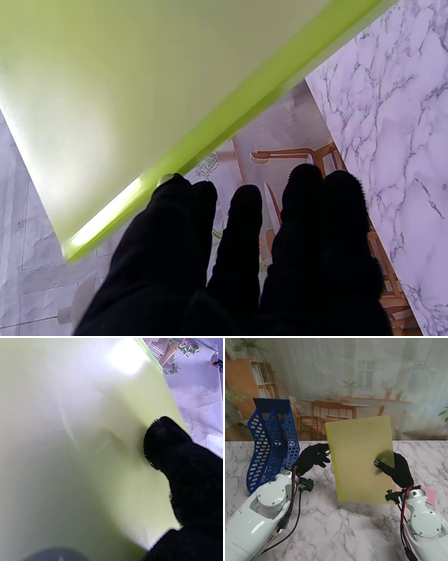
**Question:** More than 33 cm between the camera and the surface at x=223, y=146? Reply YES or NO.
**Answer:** YES

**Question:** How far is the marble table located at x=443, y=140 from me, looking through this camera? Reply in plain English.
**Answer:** In this image, the depth of the marble table located at x=443, y=140 is roughly 24.1 cm.

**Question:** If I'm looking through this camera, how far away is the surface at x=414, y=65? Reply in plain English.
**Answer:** Along the camera's viewing axis, the surface at x=414, y=65 is 26.0 cm out.

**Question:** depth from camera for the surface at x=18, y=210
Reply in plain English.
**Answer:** From the lens, the surface at x=18, y=210 is about 59.7 cm away.

